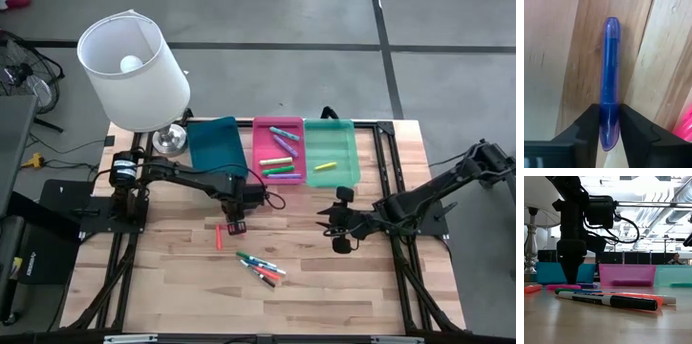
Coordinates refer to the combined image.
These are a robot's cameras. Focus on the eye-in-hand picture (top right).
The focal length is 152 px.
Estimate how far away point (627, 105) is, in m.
0.101
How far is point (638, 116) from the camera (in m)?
0.083
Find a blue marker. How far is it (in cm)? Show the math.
Pixel: (610, 70)
Edges: (609, 150), (611, 17)
Size in pixels = √((611 − 609)² + (150 − 17)²) = 133 px
Real size ≈ 8.1 cm
Distance from the camera = focal length × real size ÷ size in pixels = 152 × 8.1 ÷ 133 = 9.3 cm
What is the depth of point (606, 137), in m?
0.096
